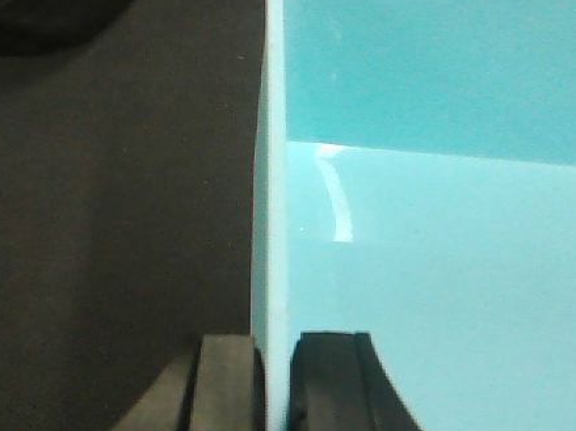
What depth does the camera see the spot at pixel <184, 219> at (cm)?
Roughly 54.1cm.

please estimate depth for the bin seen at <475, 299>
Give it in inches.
About 9.6in.

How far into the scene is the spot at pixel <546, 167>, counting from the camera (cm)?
Estimated at 26.3cm.

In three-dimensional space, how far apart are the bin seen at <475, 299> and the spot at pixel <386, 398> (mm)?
164mm

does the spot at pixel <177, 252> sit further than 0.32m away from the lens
yes

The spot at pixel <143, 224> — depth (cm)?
Around 52.9cm.

